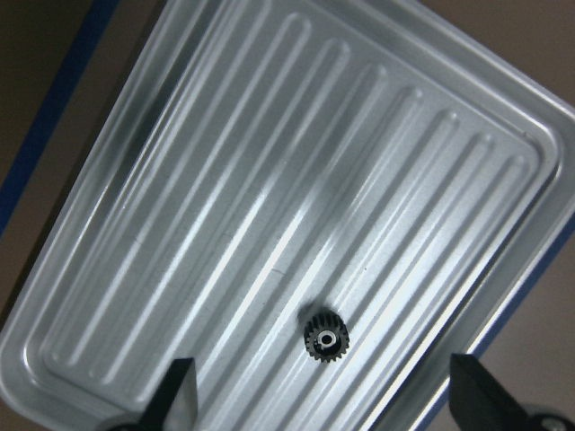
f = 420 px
(1) How far does the arm still need to advance before the fingertips are even with the small black bearing gear?
A: 0.103 meters
B: 0.067 meters
C: 0.043 meters
Solution: C
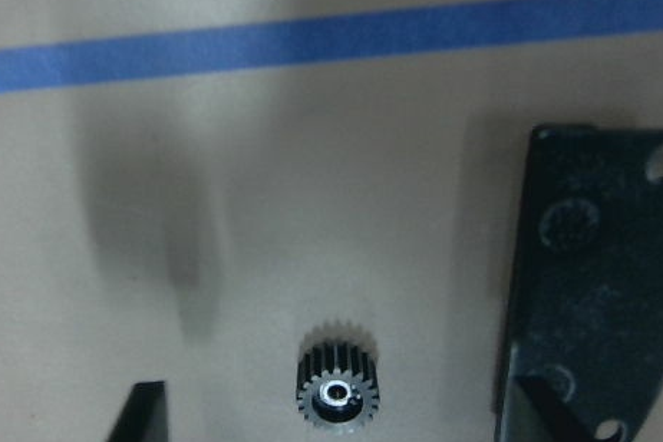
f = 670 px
(2) How far does the arm still need to advance before the fingertips are even with the small black bearing gear?
A: 0.014 meters
B: 0.051 meters
C: 0.098 meters
D: 0.027 meters
Solution: A
